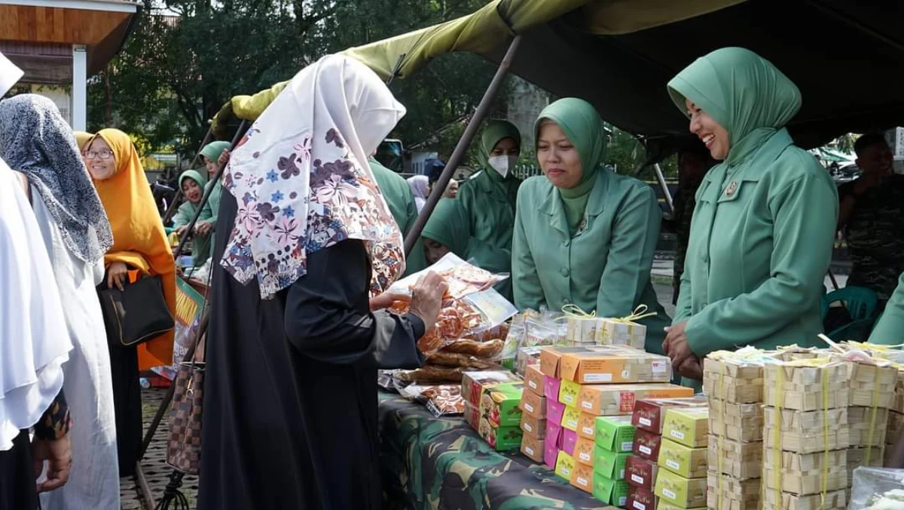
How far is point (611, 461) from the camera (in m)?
1.92
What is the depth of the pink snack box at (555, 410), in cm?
217.8
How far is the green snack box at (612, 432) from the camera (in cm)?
192.3
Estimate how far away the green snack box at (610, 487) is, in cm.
192.9
